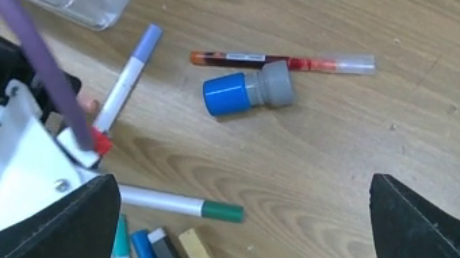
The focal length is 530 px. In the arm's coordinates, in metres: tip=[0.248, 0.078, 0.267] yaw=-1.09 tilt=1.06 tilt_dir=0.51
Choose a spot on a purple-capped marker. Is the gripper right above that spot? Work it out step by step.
Purple-capped marker: pixel (114, 104)
Where the gripper would land: (275, 208)
Error right in the picture ≈ -0.123 m
Error up in the picture ≈ 0.081 m
Picture right, in the arm's axes = (cos(yaw), sin(yaw)) = (cos(-1.09), sin(-1.09)) = (0.462, -0.887)
Picture up, in the arm's axes = (-sin(yaw), cos(yaw)) = (0.887, 0.462)
Move = error right × picture right + error up × picture up = -0.123 × (0.462, -0.887) + 0.081 × (0.887, 0.462) = (0.015, 0.147) m
Target = tip + move = (0.248, 0.078) + (0.015, 0.147) = (0.263, 0.225) m
Length of the move = √(0.015² + 0.147²) = 0.148 m
Lined up (within 0.02 m)? 0.148 ≥ 0.02, so no
